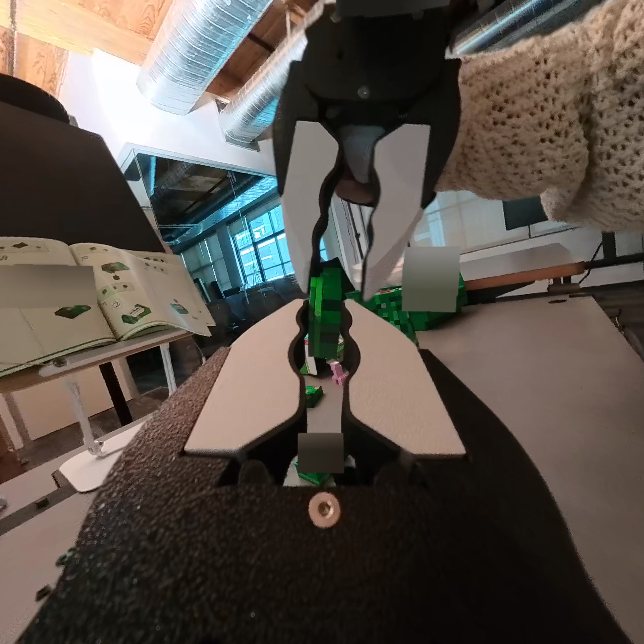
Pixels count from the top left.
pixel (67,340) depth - 13.9 inches
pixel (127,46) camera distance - 95.0 inches
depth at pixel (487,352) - 18.6 inches
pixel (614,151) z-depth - 7.7 inches
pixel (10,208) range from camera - 15.1 inches
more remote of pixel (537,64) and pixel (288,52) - Pixel (288,52)
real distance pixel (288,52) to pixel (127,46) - 57.4 inches
